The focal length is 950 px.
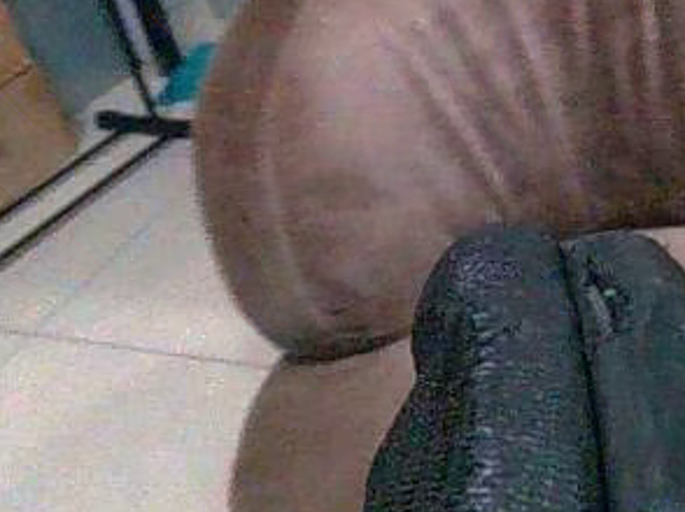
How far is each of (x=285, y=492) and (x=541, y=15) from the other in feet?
1.365

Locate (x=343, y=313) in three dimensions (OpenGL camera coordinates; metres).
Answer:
(0.002, -0.044, -0.747)

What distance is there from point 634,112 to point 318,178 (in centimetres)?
26.7

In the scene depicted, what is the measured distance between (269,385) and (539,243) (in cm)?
72.0

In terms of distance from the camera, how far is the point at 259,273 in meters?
0.729

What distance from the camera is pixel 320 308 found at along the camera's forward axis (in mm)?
739

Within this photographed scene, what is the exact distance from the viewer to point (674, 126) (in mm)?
747

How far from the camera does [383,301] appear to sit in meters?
0.755

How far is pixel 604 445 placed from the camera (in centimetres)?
6.5

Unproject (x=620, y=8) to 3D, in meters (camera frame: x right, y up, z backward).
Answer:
(0.223, 0.200, -0.735)

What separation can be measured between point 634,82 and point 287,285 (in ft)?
1.055

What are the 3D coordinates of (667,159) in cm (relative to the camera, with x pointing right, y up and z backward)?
(27.0, 8.0, -76.2)

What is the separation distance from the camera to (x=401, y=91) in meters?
0.736

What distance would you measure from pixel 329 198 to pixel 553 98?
0.683 ft

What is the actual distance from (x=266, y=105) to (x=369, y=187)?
97mm

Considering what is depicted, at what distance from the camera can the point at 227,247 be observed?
0.734m

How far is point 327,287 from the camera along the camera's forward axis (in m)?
0.731

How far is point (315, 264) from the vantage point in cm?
72.3
